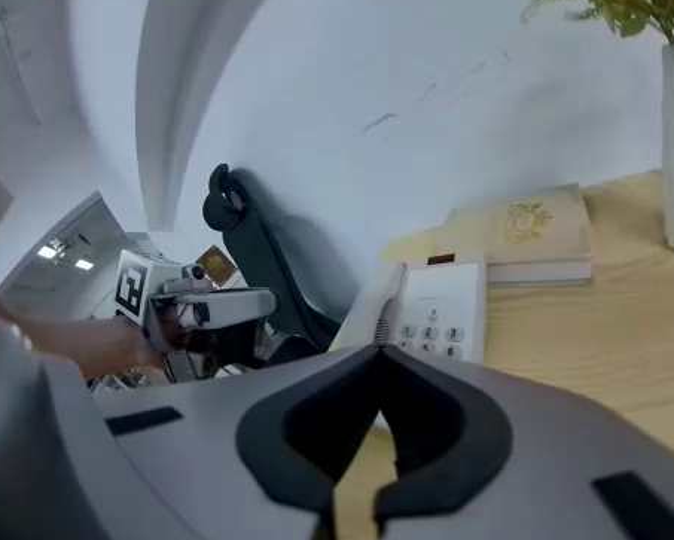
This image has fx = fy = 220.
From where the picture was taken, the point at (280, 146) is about 54 centimeters away.
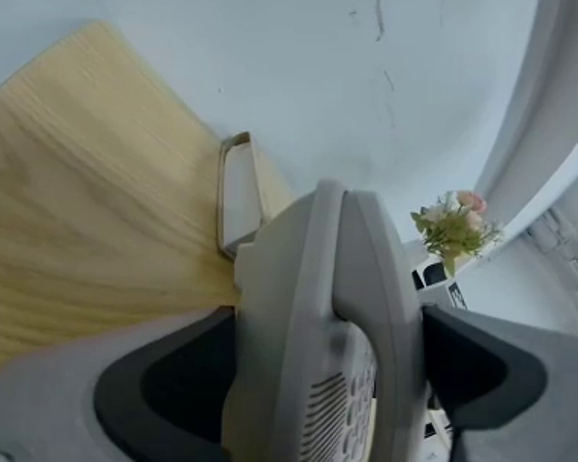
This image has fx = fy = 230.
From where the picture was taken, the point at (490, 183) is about 71 centimeters away.
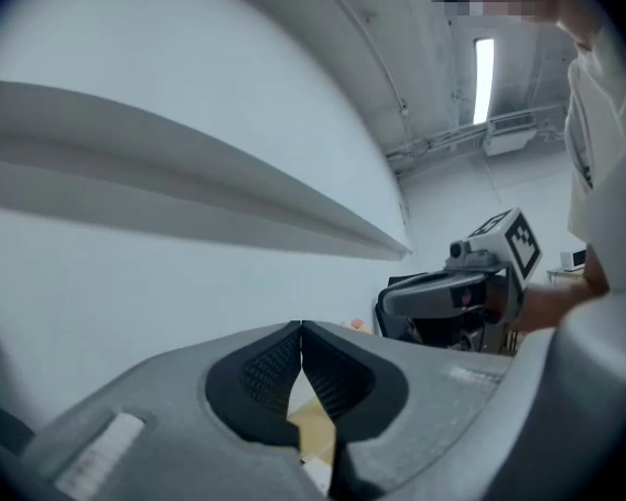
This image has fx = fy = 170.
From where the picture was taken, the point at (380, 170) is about 164 centimeters away.
